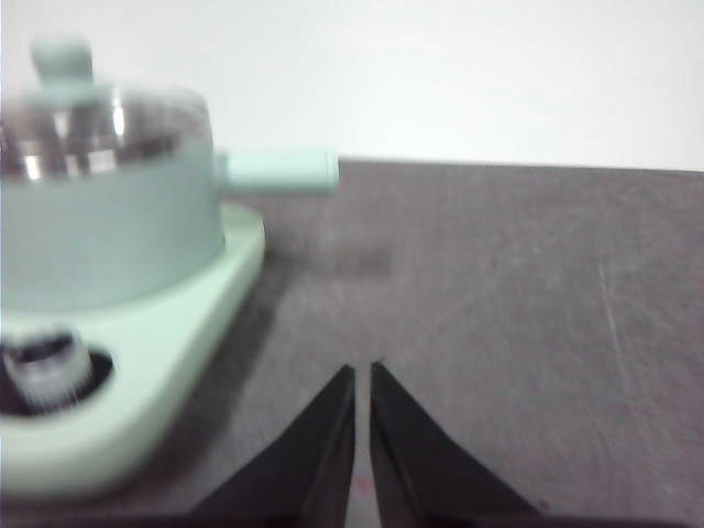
The distance separating the steamer at 105,221 from the fingertips is twenty centimetres.
